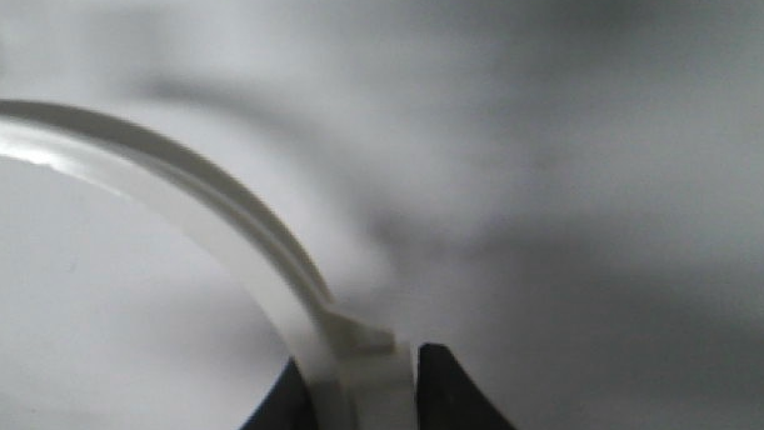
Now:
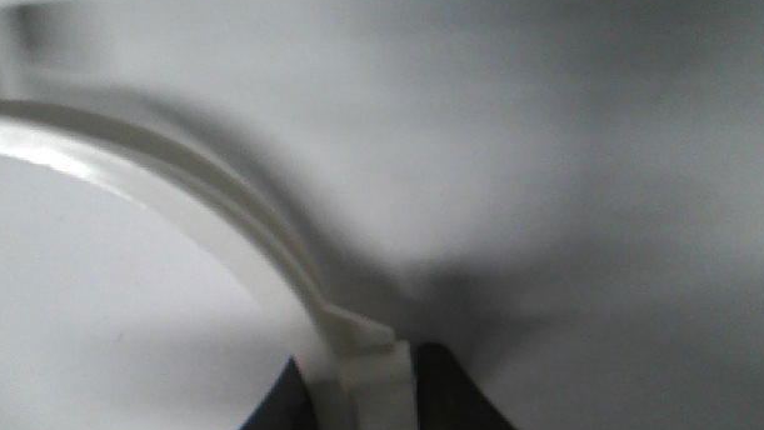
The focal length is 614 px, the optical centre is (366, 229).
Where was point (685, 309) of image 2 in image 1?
[532, 233]
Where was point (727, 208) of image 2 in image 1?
[560, 149]
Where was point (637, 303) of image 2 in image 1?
[495, 229]
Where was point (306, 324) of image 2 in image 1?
moved
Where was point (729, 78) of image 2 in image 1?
[556, 44]
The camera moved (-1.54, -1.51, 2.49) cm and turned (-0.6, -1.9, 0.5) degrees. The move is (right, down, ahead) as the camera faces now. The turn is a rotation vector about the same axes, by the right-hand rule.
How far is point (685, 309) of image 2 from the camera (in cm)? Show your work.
In image 1: (532, 233)
Lens distortion: small
Without the rotation = (532, 233) rotated by (0.6, 1.9, -0.5) degrees = (554, 225)
Parallax in x = 554 − 685 = -131 px
Pixels from centre = 554 − 366 = 188 px
Depth = (focal length × move right − pixels from centre × move ahead) / parallax = (614 × (-1.54) − 188 × 2.49) / (-131) = (-945.56 − 468.12) / (-131) = -1413.68 / (-131) = 10.8 cm
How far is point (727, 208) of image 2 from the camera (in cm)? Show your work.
In image 1: (560, 149)
Lens distortion: small
Without the rotation = (560, 149) rotated by (0.6, 1.9, -0.5) degrees = (582, 140)
Parallax in x = 582 − 727 = -145 px
Pixels from centre = 582 − 366 = 216 px
Depth = (focal length × move right − pixels from centre × move ahead) / parallax = (614 × (-1.54) − 216 × 2.49) / (-145) = (-945.56 − 537.84) / (-145) = -1483.4 / (-145) = 10.2 cm
